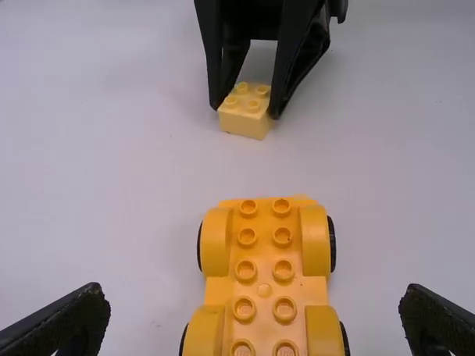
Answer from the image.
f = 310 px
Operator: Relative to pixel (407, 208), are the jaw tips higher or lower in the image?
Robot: In the image, the jaw tips appear lower than pixel (407, 208).
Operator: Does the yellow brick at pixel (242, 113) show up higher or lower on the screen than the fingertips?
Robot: The yellow brick at pixel (242, 113) is higher in the image.
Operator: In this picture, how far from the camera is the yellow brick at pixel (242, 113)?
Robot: The camera is 19.9cm from the yellow brick at pixel (242, 113).
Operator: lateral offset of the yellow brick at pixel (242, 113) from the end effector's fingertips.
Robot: About 0.6cm left.
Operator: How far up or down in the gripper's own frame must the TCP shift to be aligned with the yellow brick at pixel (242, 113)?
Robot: The TCP, moving up or down in the gripper frame to center on the yellow brick at pixel (242, 113), needs to go 3.0cm up.
